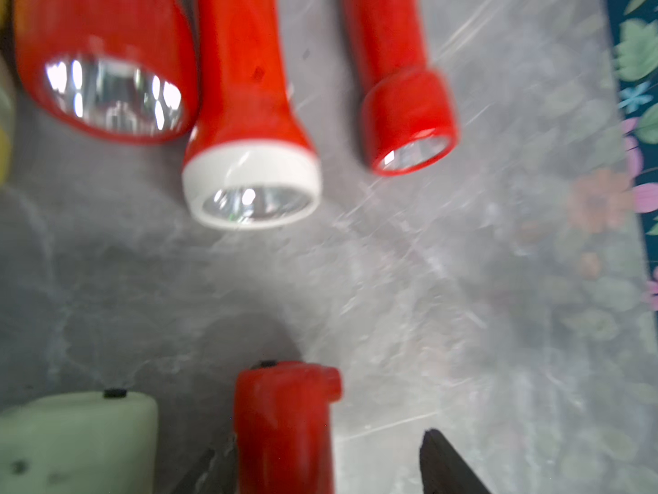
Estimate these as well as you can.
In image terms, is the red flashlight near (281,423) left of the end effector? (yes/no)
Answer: Yes.
